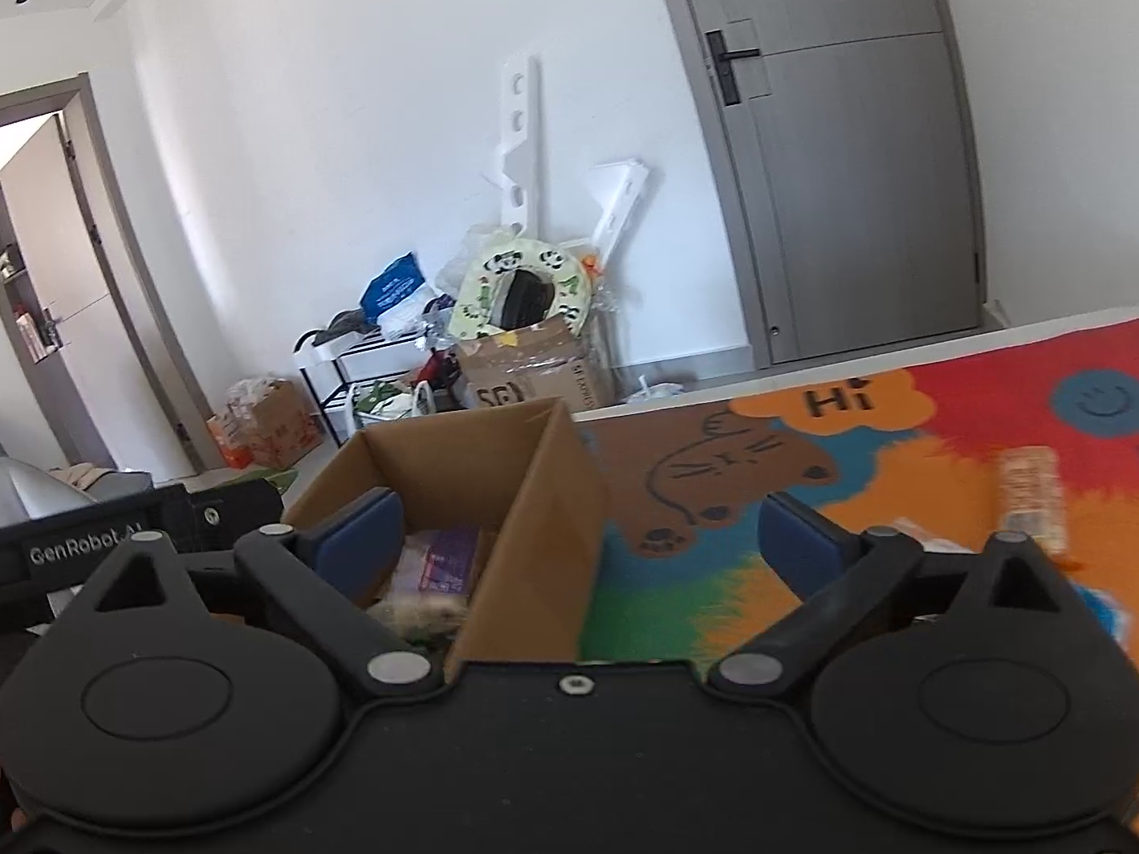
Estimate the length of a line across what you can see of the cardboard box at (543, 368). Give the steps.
Actual size: about 41.8 cm
Edge pixels: (469, 385), (604, 356)
Size in pixels = sqrt((604 - 469)^2 + (385 - 356)^2) = 138 px
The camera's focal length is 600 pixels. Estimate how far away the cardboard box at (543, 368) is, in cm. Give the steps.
Depth = focal length * actual size / size in pixels = 600 * 41.8 / 138 = 181.7 cm
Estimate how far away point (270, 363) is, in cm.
239.8
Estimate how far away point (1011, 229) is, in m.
1.355
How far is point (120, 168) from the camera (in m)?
1.998
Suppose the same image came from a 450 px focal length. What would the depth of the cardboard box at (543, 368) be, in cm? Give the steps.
Depth = focal length * actual size / size in pixels = 450 * 41.8 / 138 = 136.3 cm
